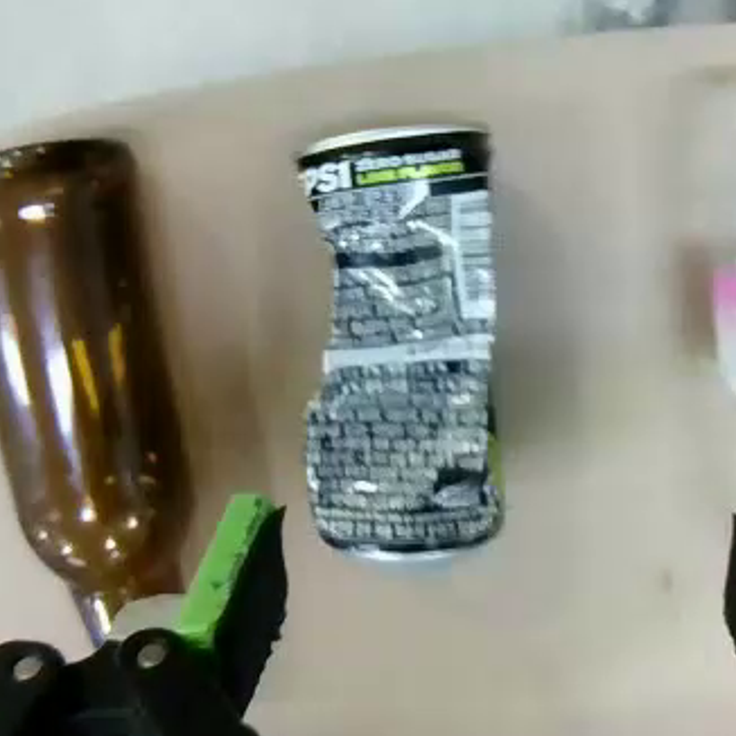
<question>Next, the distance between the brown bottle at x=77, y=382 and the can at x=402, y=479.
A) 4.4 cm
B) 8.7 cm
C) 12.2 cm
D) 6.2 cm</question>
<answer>B</answer>
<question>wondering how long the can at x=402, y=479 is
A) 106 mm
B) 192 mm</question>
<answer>A</answer>
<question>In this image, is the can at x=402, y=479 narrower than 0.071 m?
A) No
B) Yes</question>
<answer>B</answer>
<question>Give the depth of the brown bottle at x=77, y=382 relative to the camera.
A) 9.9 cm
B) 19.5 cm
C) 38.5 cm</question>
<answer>B</answer>
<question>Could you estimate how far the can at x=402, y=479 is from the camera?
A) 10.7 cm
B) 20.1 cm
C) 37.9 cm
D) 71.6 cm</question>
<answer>B</answer>
